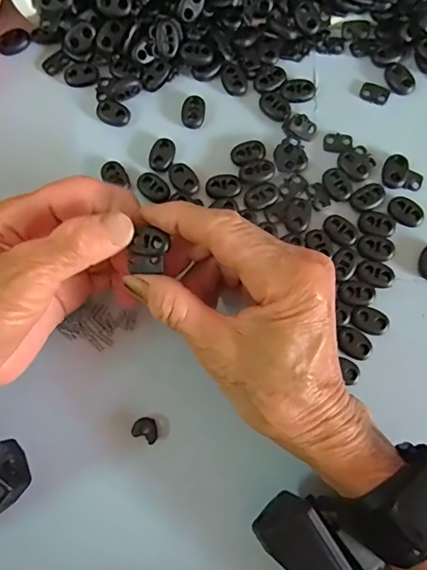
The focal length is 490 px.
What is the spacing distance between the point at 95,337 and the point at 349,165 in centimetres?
18.6

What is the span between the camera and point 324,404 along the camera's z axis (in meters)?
0.220

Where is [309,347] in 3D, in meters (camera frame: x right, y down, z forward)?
(0.042, 0.027, 0.213)

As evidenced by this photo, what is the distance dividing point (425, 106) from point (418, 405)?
0.613 feet

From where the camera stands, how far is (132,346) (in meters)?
0.287

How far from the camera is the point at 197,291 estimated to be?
25.4 centimetres

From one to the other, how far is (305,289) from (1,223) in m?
0.142

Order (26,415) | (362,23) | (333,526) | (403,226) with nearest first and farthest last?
(333,526), (26,415), (403,226), (362,23)

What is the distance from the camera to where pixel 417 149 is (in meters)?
0.312

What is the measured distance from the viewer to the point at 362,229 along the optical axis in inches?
11.73

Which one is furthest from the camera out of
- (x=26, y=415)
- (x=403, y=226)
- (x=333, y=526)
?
(x=403, y=226)

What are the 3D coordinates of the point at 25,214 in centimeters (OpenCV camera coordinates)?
(-8.9, -3.3, 23.0)

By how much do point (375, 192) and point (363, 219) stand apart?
19 millimetres

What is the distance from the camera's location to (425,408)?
10.92 inches

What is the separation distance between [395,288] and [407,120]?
4.35 inches

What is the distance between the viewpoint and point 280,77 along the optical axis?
1.048 feet

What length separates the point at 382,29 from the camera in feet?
1.073

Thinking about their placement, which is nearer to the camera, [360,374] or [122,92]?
[360,374]

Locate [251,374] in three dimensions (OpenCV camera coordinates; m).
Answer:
(0.017, 0.039, 0.215)

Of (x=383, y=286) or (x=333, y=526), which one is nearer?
(x=333, y=526)

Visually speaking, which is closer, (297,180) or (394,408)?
(394,408)

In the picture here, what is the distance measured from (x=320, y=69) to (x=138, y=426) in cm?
25.3

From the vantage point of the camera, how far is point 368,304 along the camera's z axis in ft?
0.941
